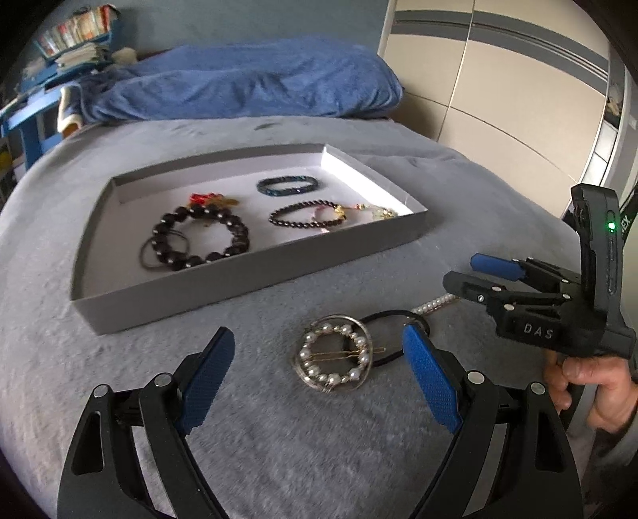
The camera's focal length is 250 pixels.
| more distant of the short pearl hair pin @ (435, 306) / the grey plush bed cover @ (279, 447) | The short pearl hair pin |
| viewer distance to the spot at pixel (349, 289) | 0.18 m |
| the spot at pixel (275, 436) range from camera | 0.10 m |
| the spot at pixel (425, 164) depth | 0.49 m |
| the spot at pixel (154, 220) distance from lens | 0.20 m |
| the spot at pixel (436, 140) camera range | 1.29 m |
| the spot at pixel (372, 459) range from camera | 0.09 m |
